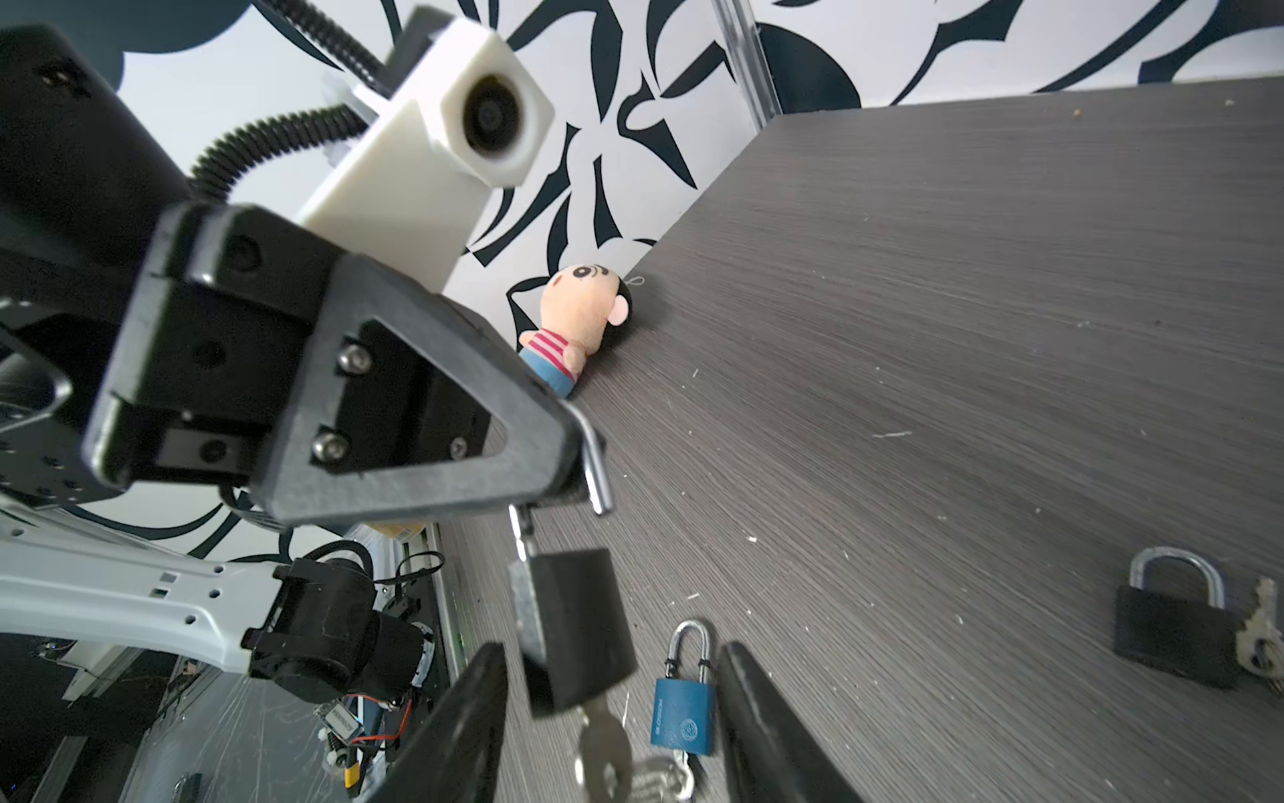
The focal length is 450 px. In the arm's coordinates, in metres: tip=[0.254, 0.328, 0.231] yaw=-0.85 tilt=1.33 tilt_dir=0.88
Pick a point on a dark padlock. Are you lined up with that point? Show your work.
Dark padlock: pixel (577, 631)
Going straight down, the gripper lands at: (608, 663)
Gap right in the image ≈ 0.004 m
Gap up in the image ≈ 0.000 m
Image right, in the arm's axes = (cos(yaw), sin(yaw)) = (cos(-0.85), sin(-0.85)) = (0.660, -0.751)
Image up, in the arm's axes = (-sin(yaw), cos(yaw)) = (0.751, 0.660)
Move = gap right × image right + gap up × image up = 0.004 × (0.660, -0.751) + 0.000 × (0.751, 0.660) = (0.003, -0.003) m
Goal = tip + move = (0.254, 0.328) + (0.003, -0.003) = (0.257, 0.325) m
Length of the move = √(0.003² + (-0.003)²) = 0.004 m
Lined up (within 0.02 m)? 0.004 < 0.02, so yes
